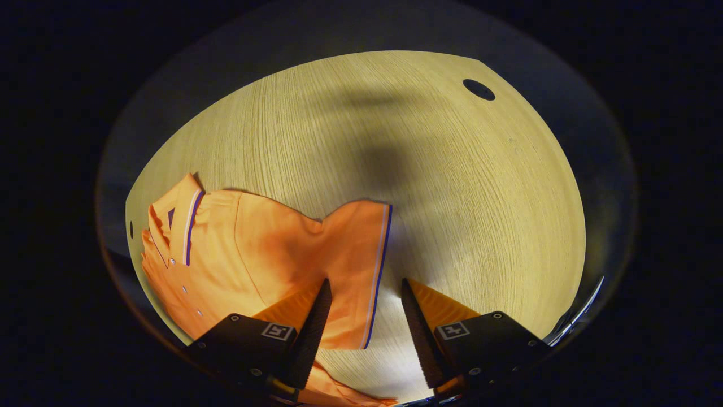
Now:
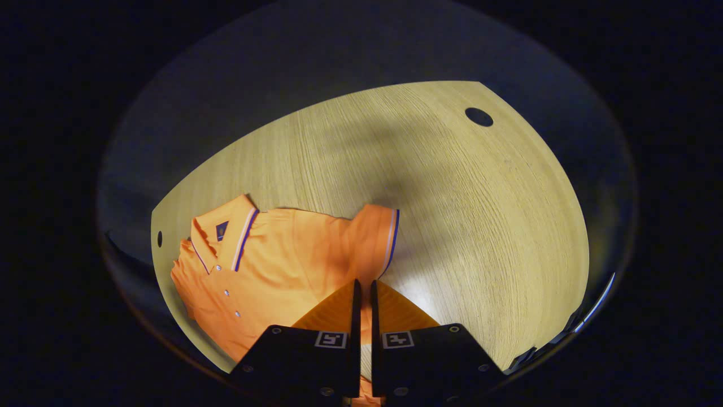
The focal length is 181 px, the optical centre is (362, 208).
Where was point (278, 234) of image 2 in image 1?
[218, 224]
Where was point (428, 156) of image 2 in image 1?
[417, 123]
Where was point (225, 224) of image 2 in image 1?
[173, 210]
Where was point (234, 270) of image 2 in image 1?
[185, 264]
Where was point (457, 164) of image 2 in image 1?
[453, 135]
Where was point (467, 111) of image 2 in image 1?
[466, 82]
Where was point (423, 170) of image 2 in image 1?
[409, 139]
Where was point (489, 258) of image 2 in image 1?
[489, 258]
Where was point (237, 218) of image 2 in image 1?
[182, 202]
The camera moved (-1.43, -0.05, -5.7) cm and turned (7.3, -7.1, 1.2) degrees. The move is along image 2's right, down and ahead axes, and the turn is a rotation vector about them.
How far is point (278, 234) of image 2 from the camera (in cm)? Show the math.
Match in image 1: (218, 224)
Lens distortion: too large to triangulate
Depth ≈ 21.4 cm
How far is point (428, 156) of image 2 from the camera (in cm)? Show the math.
Match in image 1: (417, 123)
Lens distortion: too large to triangulate
Depth ≈ 21.7 cm
